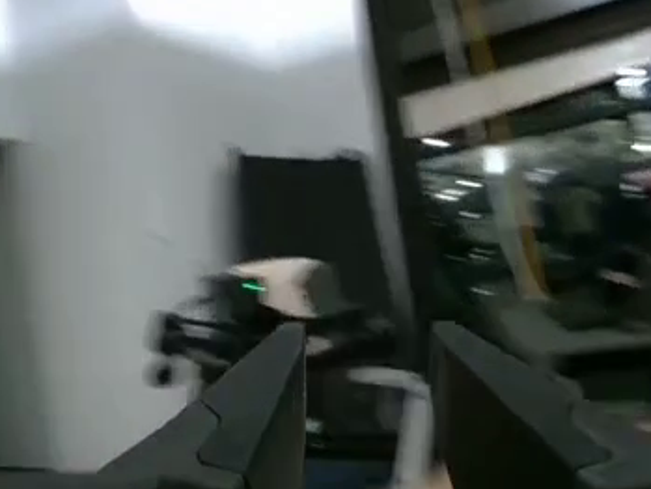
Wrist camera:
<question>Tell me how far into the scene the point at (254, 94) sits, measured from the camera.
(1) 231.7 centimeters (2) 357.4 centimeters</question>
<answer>2</answer>
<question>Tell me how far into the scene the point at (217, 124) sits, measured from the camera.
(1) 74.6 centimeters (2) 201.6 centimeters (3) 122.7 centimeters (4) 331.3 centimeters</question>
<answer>4</answer>
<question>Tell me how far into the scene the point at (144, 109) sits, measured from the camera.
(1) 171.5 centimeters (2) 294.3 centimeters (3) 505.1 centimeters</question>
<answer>2</answer>
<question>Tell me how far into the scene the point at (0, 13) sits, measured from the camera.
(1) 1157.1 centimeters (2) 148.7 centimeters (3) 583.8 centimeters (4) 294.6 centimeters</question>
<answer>4</answer>
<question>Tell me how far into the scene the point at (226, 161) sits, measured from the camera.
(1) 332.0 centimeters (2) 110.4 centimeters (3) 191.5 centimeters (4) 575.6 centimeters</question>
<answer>1</answer>
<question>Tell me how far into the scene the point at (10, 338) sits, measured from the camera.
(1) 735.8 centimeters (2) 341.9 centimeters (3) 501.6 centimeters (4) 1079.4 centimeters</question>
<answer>2</answer>
